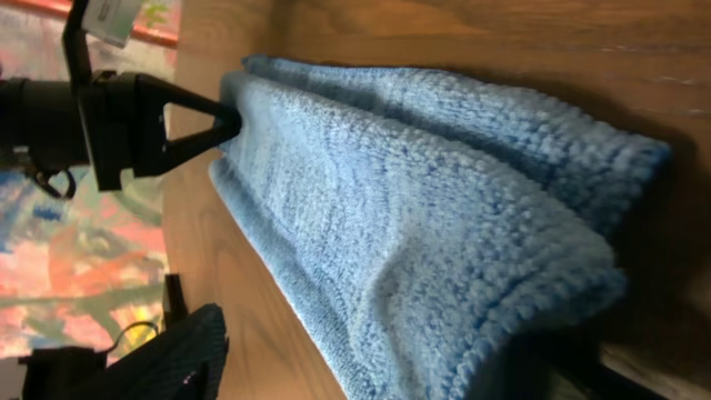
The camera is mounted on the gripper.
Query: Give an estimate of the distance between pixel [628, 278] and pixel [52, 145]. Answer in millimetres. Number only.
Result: 282
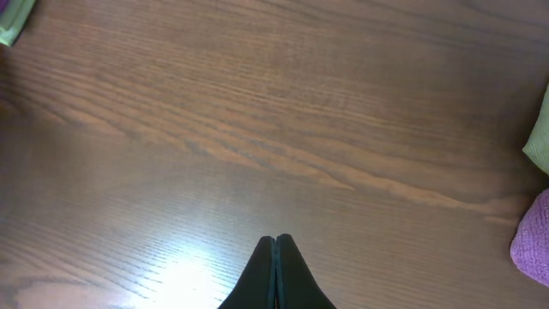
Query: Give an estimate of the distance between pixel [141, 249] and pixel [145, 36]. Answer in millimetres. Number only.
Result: 273
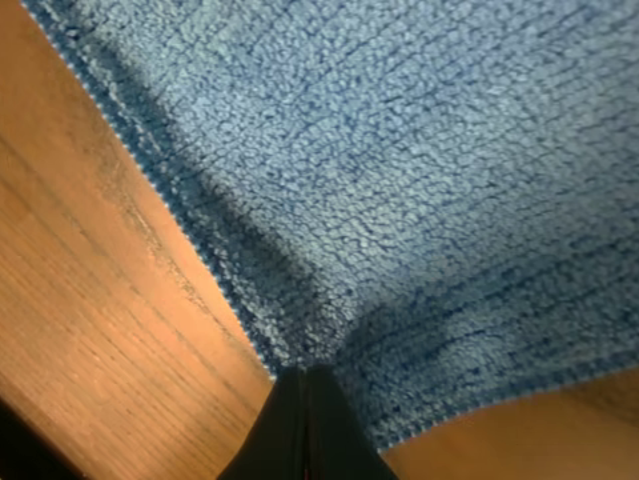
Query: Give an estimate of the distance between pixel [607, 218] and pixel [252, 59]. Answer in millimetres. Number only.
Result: 80
